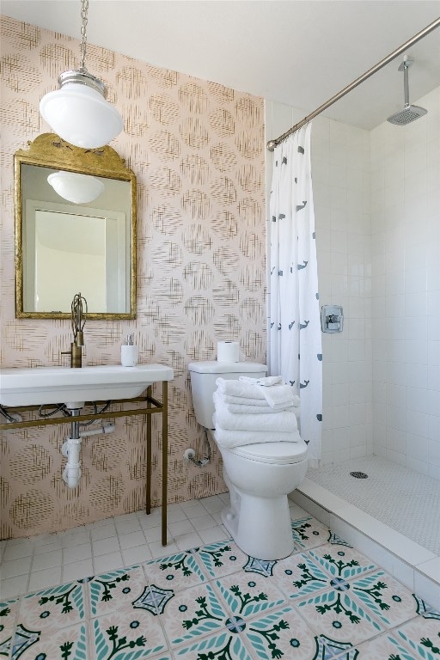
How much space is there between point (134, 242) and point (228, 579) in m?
1.63

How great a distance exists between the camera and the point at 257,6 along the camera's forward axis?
1.65 metres

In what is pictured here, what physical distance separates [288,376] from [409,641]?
1.20 meters

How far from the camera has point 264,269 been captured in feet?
7.67

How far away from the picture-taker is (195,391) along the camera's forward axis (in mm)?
2010

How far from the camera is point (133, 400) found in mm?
1924

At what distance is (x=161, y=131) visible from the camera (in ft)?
6.74

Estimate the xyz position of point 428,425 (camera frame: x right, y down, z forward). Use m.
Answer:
(1.35, 0.62, 2.34)

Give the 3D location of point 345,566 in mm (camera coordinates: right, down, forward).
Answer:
(523, 990, 1515)

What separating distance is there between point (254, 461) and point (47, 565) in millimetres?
995

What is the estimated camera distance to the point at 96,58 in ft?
6.27

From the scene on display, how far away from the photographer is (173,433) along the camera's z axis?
6.83 ft

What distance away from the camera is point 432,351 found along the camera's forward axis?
2316 millimetres

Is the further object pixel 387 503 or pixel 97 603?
pixel 387 503

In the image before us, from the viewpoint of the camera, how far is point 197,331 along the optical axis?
2.14 meters

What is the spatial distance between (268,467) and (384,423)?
60.6 inches

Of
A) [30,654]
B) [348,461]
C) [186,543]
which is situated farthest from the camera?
[348,461]

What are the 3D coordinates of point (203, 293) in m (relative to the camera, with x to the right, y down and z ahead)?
(-0.10, -0.22, 2.15)

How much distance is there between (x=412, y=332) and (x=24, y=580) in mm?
2515

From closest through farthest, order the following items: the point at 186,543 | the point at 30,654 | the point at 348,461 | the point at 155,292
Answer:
the point at 30,654, the point at 186,543, the point at 155,292, the point at 348,461

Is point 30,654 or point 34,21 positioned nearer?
point 30,654

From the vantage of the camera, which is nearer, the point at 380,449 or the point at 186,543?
the point at 186,543

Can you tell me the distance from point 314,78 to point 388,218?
3.46 feet
